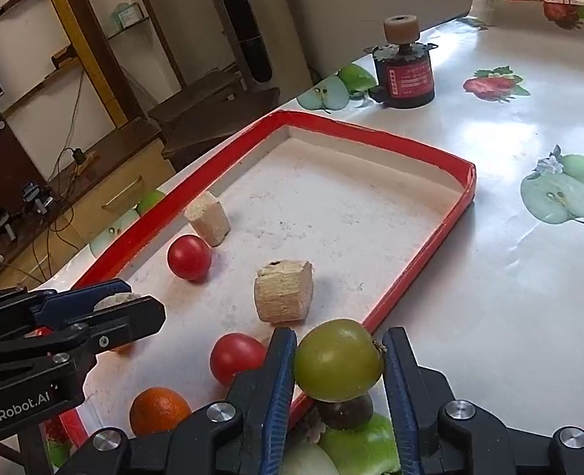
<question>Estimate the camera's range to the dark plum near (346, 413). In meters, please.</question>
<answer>0.157 m</answer>
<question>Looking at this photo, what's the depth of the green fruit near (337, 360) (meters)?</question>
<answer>0.104 m</answer>
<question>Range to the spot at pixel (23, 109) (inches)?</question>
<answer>60.5 in</answer>
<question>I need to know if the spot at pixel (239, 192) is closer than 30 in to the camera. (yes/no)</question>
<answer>yes</answer>
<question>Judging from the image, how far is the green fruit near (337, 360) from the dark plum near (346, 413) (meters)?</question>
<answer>0.070 m</answer>
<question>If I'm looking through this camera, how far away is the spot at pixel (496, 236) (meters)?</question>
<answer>0.222 m</answer>
